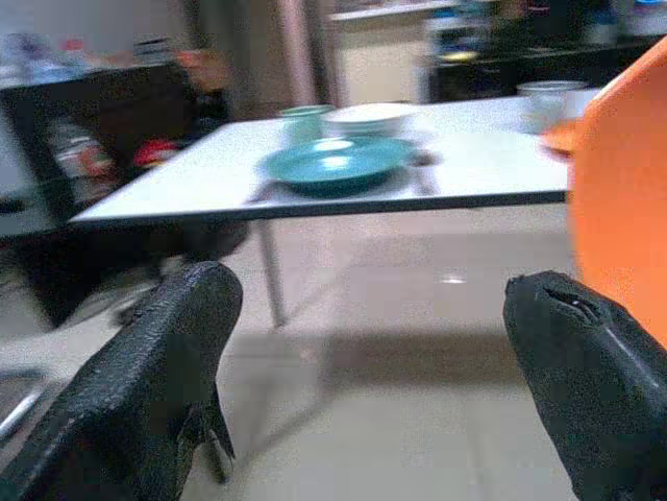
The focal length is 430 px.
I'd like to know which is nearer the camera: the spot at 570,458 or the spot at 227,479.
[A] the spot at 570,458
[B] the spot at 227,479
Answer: [A] the spot at 570,458
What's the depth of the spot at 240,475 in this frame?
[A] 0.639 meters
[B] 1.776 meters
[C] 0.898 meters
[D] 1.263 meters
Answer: [C] 0.898 meters
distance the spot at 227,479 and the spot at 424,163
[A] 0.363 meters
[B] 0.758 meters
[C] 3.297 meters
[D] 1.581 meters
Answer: [B] 0.758 meters
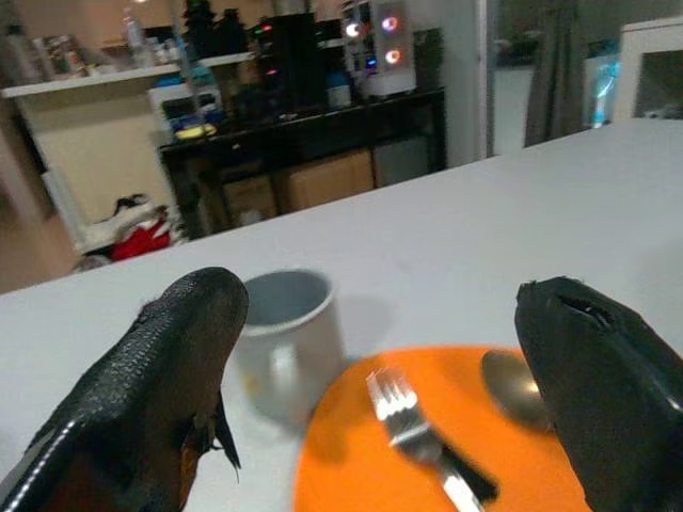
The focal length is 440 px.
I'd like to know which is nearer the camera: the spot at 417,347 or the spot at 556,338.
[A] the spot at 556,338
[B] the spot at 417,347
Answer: [A] the spot at 556,338
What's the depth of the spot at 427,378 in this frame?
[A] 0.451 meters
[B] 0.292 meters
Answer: [B] 0.292 meters
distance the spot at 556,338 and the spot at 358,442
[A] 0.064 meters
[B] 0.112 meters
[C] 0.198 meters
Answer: [C] 0.198 meters
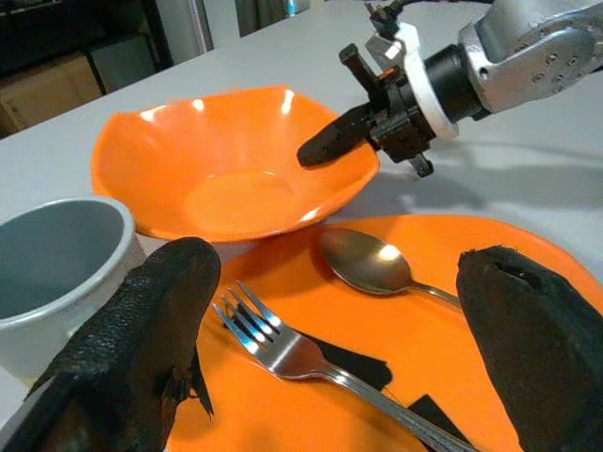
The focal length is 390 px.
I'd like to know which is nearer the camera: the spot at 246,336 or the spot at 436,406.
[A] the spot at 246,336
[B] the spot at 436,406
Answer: [B] the spot at 436,406
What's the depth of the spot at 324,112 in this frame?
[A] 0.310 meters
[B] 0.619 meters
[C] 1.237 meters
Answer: [A] 0.310 meters
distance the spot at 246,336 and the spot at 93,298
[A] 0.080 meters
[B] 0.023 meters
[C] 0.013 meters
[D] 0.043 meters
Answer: [A] 0.080 meters
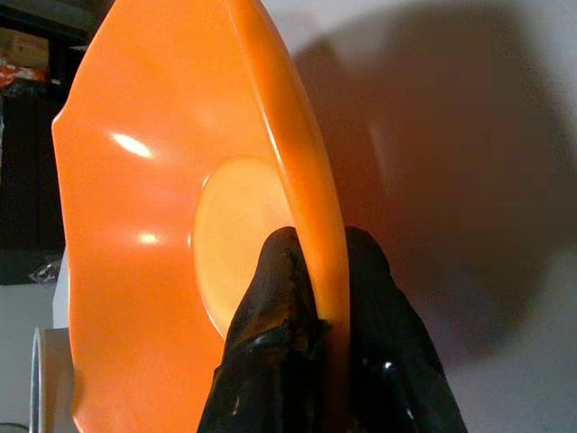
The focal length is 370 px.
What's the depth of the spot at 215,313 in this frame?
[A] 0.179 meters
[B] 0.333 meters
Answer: [A] 0.179 meters
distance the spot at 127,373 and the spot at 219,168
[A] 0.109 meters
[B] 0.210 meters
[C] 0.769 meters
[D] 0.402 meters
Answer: [A] 0.109 meters
